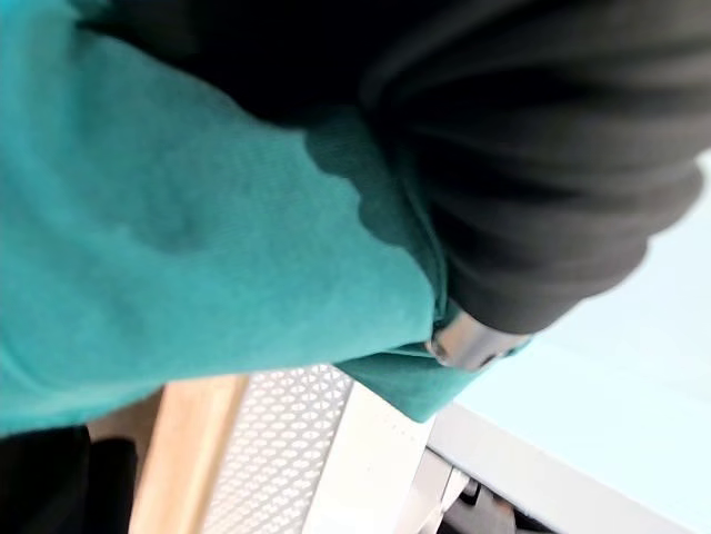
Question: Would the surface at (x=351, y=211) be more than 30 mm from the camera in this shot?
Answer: Yes

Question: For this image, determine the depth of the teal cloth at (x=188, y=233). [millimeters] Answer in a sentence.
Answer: Seen from the camera, the teal cloth at (x=188, y=233) lies at a depth of 61 mm.

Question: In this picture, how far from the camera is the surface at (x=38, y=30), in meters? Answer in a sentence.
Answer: The surface at (x=38, y=30) has a depth from the camera of 0.050 m.

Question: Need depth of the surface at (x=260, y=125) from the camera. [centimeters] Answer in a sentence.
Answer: The surface at (x=260, y=125) lies at roughly 6.4 cm from the camera.

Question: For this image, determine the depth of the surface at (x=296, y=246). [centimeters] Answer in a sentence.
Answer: The camera sees the surface at (x=296, y=246) at a depth of 6.6 cm.

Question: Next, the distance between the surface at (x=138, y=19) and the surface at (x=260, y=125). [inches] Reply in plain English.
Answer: Straight-line distance, the surface at (x=138, y=19) to the surface at (x=260, y=125): 1.3 in.

